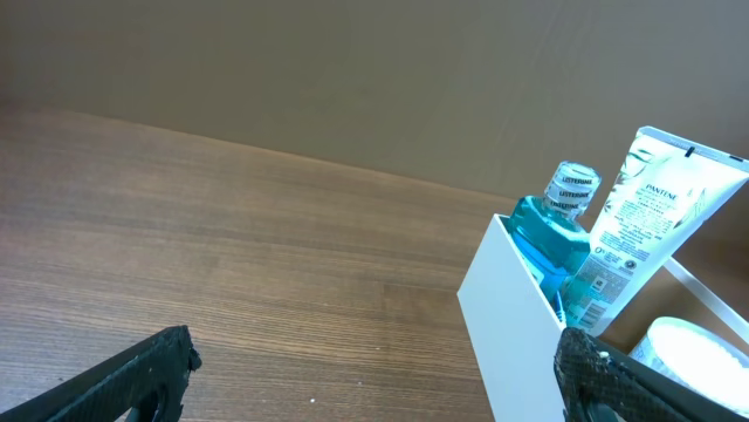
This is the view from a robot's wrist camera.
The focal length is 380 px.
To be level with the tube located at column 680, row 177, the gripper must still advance 20.2cm.
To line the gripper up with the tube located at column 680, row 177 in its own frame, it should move 23.6cm to the right and 3.2cm down.
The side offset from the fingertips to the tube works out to 23.6cm to the right.
